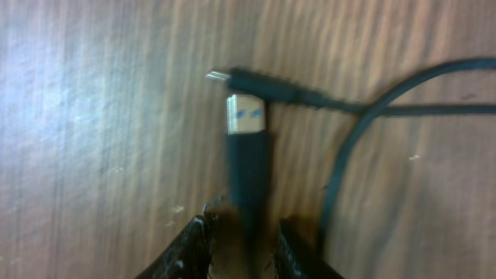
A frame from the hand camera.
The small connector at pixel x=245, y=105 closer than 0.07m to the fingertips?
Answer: Yep
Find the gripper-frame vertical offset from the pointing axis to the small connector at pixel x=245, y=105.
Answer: Up 0.044m
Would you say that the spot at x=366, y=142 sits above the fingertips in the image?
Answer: Yep
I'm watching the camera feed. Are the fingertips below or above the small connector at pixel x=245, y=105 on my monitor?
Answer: Below
